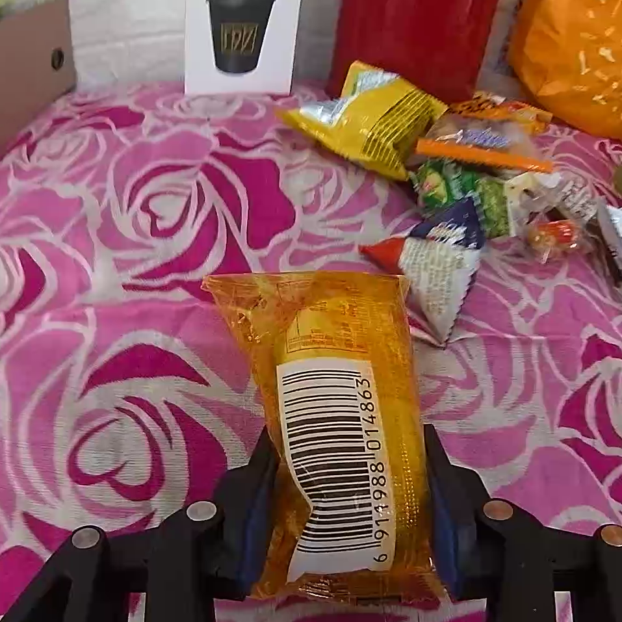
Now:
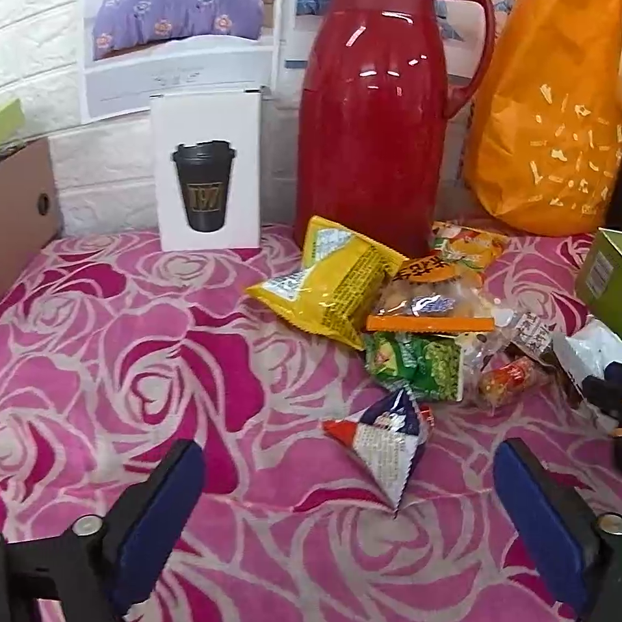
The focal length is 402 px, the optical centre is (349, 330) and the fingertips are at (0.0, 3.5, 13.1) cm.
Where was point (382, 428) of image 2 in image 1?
[437, 241]
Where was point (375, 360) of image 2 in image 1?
[422, 186]
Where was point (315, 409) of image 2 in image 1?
[351, 233]
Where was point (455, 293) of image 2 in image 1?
[511, 134]
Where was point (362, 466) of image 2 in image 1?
[407, 290]
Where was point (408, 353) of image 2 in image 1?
[457, 187]
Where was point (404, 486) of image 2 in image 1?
[456, 315]
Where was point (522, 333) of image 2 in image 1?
[568, 199]
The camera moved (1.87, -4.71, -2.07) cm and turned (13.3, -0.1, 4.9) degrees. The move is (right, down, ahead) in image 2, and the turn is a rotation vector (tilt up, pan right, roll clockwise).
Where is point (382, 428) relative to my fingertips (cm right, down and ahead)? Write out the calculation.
Same point in image 1: (437, 241)
Lens distortion: small
Without the rotation = (437, 241) rotated by (-13.3, 0.1, -4.9) degrees = (432, 329)
Parallax in y = 329 - 428 = -99 px
Pixels from centre = 329 - 330 = -1 px
Depth = (focal length * move down - pixels from centre * move ahead) / parallax = (402 * (-4.71) - (-1) * (-2.07)) / (-99) = (-1893.42 - 2.07) / (-99) = -1895.49 / (-99) = 19.1 cm
Right of the camera = (x - centre x) * depth / focal length = (382 - 349) * 19.1 / 402 = 1.6 cm
Down from the camera = (y - centre y) * depth / focal length = (428 - 330) * 19.1 / 402 = 4.7 cm
From the fingertips = (right, down, depth) - fingertips = (1.6, 4.7, 19.1) - (0.0, 3.5, 13.1) = (1.6, 1.2, 6.0) cm
Would closing now pinch that exact spot? no
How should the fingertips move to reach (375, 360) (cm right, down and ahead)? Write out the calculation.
Same point in image 1: (422, 186)
Lens distortion: too large to triangulate
Depth by eye ≈ 22.4 cm
Right of the camera = (x - centre x) * depth / focal length = (375 - 349) * 22.4 / 402 = 1.4 cm
Down from the camera = (y - centre y) * depth / focal length = (360 - 330) * 22.4 / 402 = 1.7 cm
From the fingertips = (right, down, depth) - fingertips = (1.4, 1.7, 22.4) - (0.0, 3.5, 13.1) = (1.4, -1.8, 9.3) cm
Would closing now pinch that exact spot? no
